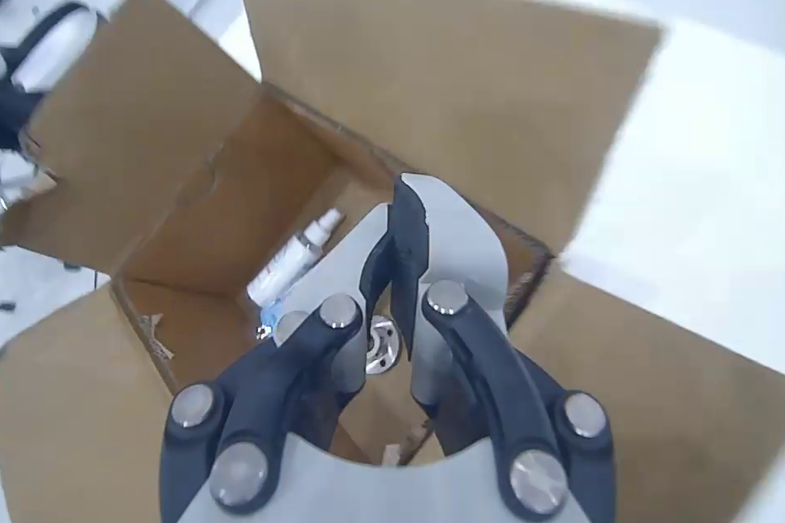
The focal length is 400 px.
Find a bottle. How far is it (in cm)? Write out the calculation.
Pixel: (301, 253)
Edge pixels: (252, 301), (341, 212)
Apparent size = √((341 - 252)² + (301 - 212)²) = 126 px
Actual size ≈ 13.6 cm
Depth = focal length × actual size / apparent size = 400 × 13.6 / 126 = 43.2 cm
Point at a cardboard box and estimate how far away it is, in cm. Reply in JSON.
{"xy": [184, 168], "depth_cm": 35.7}
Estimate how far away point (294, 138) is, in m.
0.420
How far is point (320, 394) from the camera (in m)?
0.080
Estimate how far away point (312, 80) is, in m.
0.298
